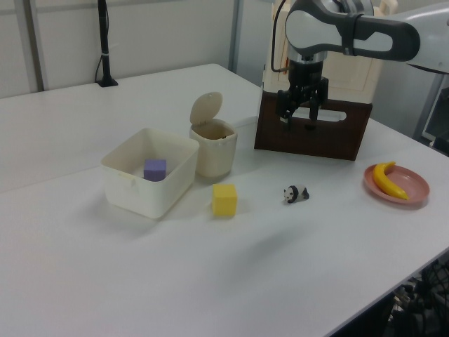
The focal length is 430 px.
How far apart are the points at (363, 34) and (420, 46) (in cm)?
8.8
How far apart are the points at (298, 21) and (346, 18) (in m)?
0.091
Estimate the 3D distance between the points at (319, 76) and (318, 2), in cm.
21.9
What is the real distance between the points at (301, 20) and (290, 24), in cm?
2.7
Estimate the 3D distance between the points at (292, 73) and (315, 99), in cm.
9.7
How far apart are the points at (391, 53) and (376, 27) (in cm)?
4.7
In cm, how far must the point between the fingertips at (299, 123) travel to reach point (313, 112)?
4.6
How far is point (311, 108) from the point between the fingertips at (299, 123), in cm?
5.1
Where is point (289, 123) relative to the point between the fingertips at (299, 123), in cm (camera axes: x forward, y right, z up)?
-4.2, -3.2, -0.4
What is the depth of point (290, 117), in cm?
98.7
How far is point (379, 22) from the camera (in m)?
0.663
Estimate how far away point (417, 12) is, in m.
0.647
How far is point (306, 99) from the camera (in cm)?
99.4
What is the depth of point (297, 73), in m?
0.937
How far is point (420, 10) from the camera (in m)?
0.650
